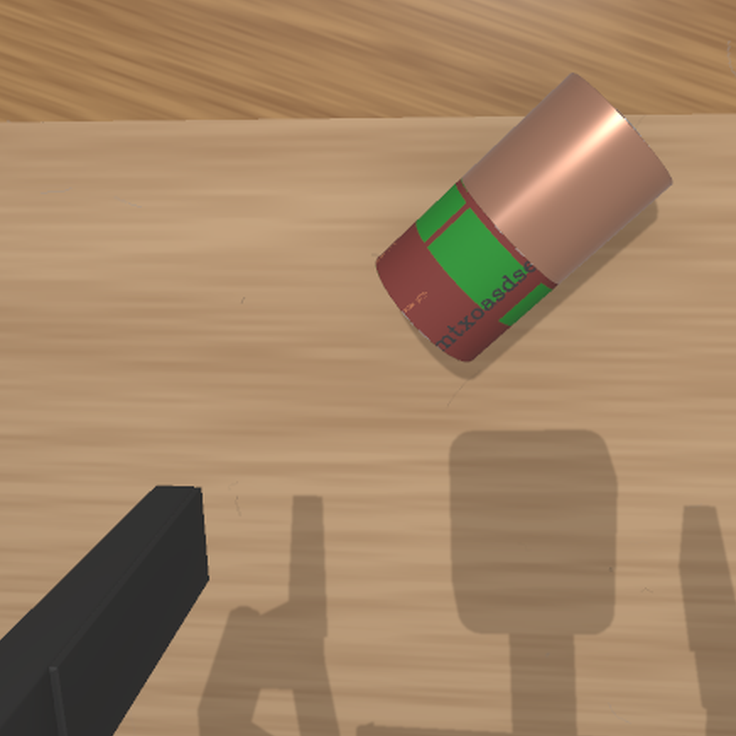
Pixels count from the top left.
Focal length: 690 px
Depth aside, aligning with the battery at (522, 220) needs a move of 7 millimetres to the right and 47 millimetres up.
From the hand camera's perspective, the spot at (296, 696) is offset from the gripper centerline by 103 millimetres down.
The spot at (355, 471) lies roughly 88 millimetres from the fingertips.
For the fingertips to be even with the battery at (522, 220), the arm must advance 41 millimetres.
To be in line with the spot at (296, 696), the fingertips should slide 57 millimetres to the left.
